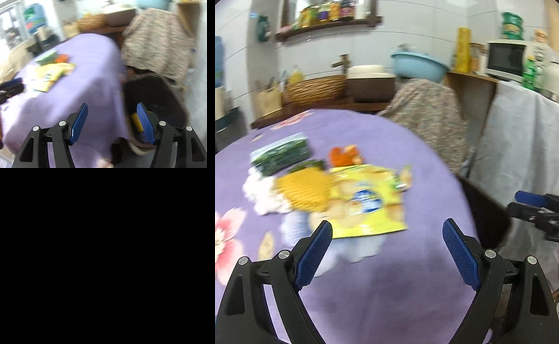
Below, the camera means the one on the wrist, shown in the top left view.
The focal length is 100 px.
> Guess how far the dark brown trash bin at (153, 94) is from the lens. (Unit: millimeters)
Relative to the camera, the dark brown trash bin at (153, 94) sits at a depth of 446 mm.
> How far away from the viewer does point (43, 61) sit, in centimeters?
Along the camera's viewing axis, point (43, 61) is 38.5 cm out.
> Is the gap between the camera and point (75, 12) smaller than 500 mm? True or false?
False
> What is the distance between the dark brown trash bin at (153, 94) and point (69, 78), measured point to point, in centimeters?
Going straight from the dark brown trash bin at (153, 94) to point (69, 78) covers 40.2 cm.
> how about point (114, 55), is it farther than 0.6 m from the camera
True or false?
False
